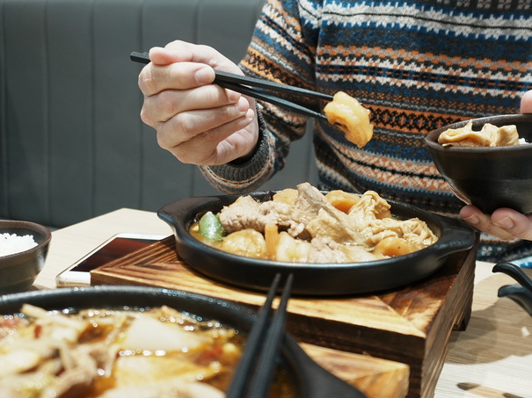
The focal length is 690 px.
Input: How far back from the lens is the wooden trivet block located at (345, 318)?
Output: Approximately 18.1 in.
